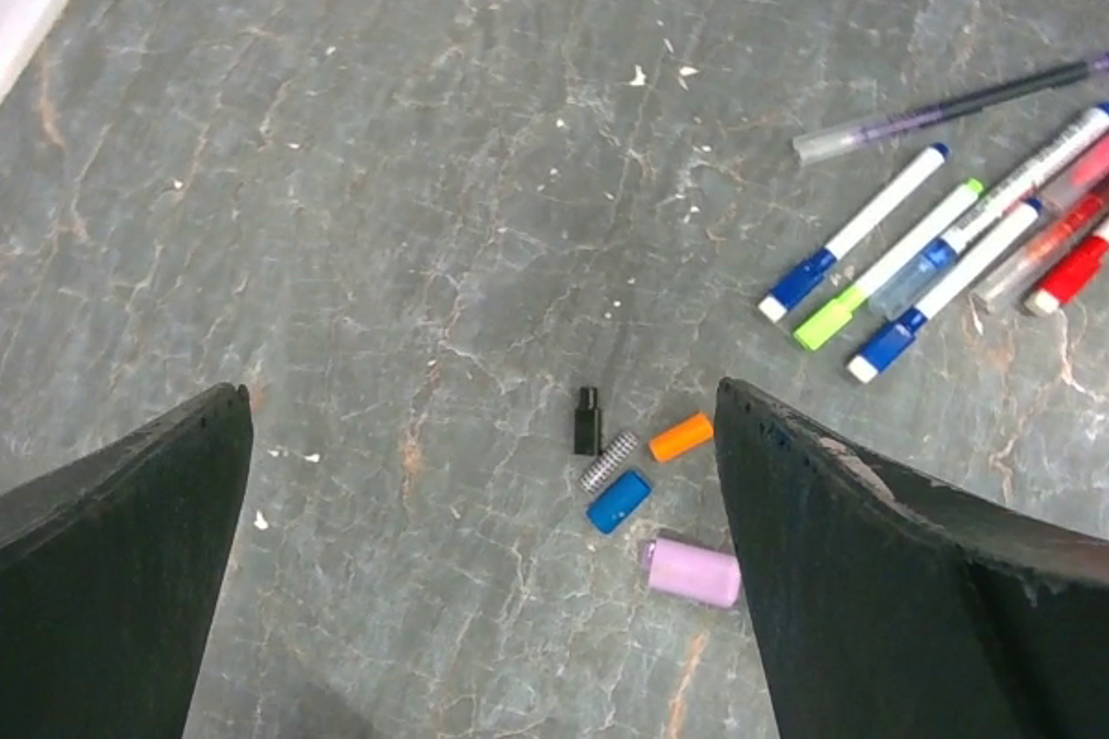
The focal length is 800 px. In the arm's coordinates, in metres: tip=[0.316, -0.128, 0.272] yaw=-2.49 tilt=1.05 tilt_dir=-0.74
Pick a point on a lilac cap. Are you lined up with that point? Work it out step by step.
Lilac cap: at (697, 573)
Going straight down, the gripper lands at: (636, 407)
Gap right in the picture ≈ 0.027 m
Gap up in the picture ≈ -0.076 m
Picture right, in the arm's axes = (cos(yaw), sin(yaw)) = (cos(-2.49), sin(-2.49)) = (-0.795, -0.606)
Picture up, in the arm's axes = (-sin(yaw), cos(yaw)) = (0.606, -0.795)
Move = gap right × picture right + gap up × picture up = 0.027 × (-0.795, -0.606) + (-0.076) × (0.606, -0.795) = (-0.068, 0.044) m
Target = tip + move = (0.316, -0.128) + (-0.068, 0.044) = (0.248, -0.084) m
Length of the move = √((-0.068)² + 0.044²) = 0.081 m
Lined up (within 0.02 m)? 0.081 ≥ 0.02, so no
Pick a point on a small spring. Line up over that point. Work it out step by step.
Small spring: at (599, 472)
Going straight down, the gripper lands at: (636, 407)
Gap right in the picture ≈ -0.017 m
Gap up in the picture ≈ -0.031 m
Picture right, in the arm's axes = (cos(yaw), sin(yaw)) = (cos(-2.49), sin(-2.49)) = (-0.795, -0.606)
Picture up, in the arm's axes = (-sin(yaw), cos(yaw)) = (0.606, -0.795)
Move = gap right × picture right + gap up × picture up = -0.017 × (-0.795, -0.606) + (-0.031) × (0.606, -0.795) = (-0.005, 0.035) m
Target = tip + move = (0.316, -0.128) + (-0.005, 0.035) = (0.311, -0.093) m
Length of the move = √((-0.005)² + 0.035²) = 0.035 m
Lined up already (within 0.02 m)? 0.035 ≥ 0.02, so no
